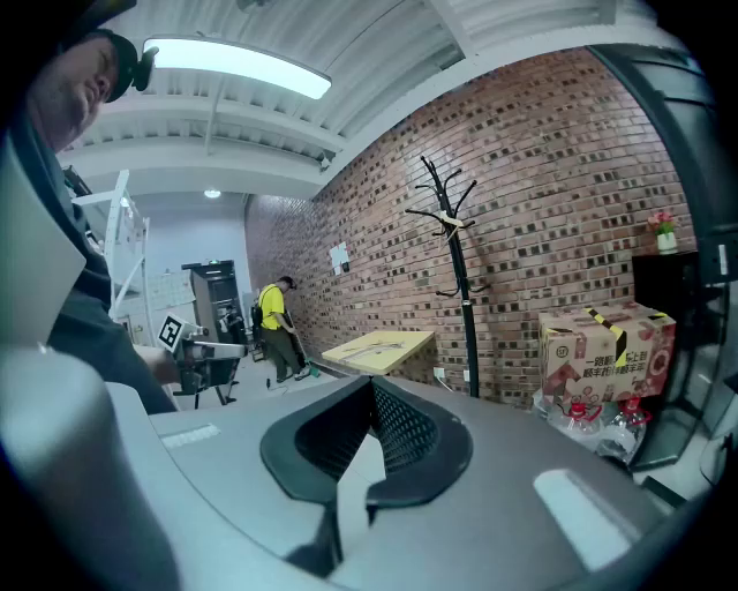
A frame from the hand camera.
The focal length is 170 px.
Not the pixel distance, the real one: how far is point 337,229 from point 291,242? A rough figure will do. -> 135 centimetres
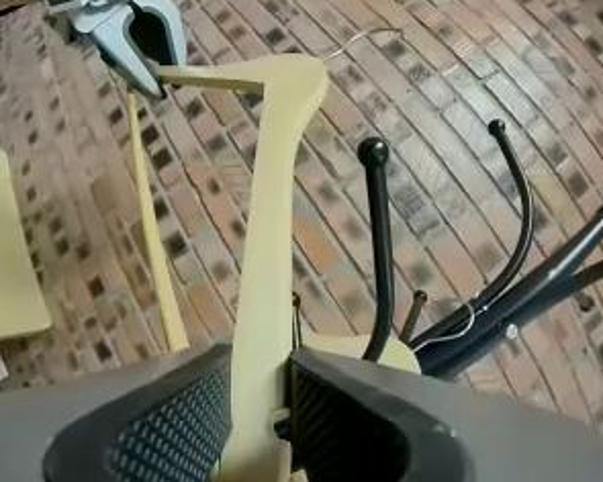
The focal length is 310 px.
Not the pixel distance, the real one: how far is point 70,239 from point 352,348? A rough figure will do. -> 73 centimetres
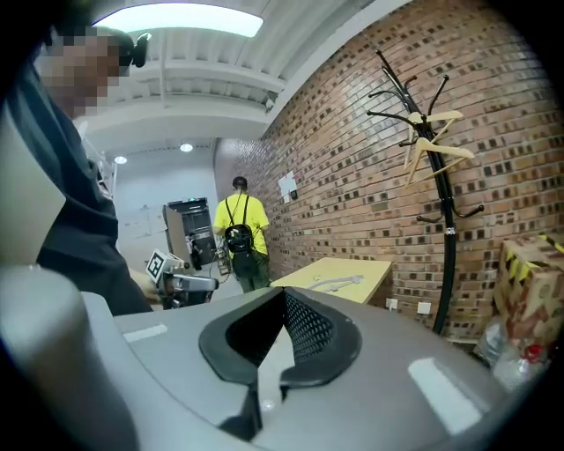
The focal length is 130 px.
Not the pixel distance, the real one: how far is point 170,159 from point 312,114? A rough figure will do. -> 728 centimetres
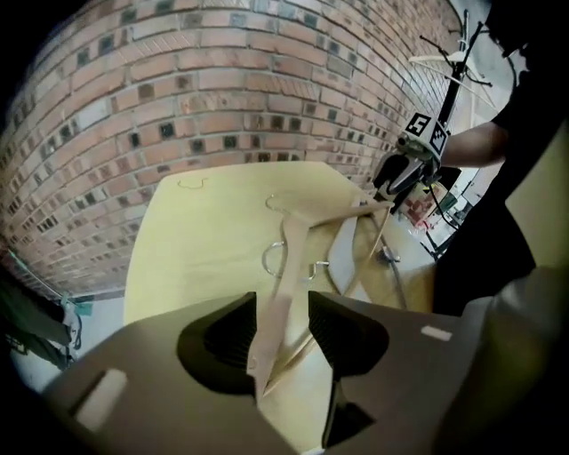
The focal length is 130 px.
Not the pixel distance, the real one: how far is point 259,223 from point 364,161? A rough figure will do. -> 74 centimetres
